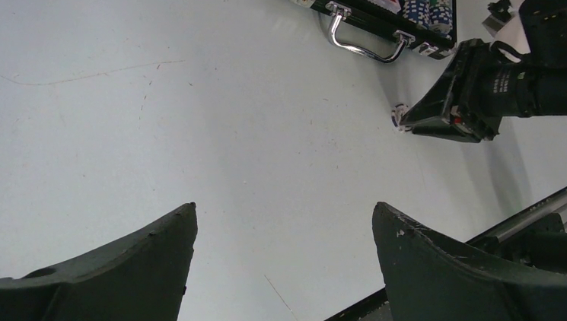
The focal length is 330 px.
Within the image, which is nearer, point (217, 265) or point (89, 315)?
point (89, 315)

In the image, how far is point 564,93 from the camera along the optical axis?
0.953 ft

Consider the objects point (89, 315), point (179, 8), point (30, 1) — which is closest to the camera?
point (89, 315)

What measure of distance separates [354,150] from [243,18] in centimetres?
20.4

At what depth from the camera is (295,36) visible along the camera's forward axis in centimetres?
40.2

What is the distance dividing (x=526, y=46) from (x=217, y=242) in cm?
37.4

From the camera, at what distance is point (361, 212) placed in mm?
401

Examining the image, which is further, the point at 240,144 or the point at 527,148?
the point at 527,148

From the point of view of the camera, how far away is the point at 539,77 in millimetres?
305

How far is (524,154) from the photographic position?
22.24 inches

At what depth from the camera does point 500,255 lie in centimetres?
48.5

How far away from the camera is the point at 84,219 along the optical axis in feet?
0.918

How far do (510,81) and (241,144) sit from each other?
0.921ft

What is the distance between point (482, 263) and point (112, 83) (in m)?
0.324

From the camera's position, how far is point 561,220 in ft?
1.839

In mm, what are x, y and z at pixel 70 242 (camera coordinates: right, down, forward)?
(-179, 69, 273)

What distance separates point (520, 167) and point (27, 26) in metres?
0.697

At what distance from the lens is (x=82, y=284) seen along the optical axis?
6.7cm

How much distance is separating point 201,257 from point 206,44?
221mm

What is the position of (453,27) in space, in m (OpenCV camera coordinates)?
(0.247, -0.195, 0.476)

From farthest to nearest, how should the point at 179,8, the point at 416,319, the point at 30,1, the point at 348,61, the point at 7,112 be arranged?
the point at 348,61, the point at 179,8, the point at 30,1, the point at 7,112, the point at 416,319

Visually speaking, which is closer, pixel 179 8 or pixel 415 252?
pixel 415 252

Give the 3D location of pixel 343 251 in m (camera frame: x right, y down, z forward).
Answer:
(0.071, 0.107, 0.382)
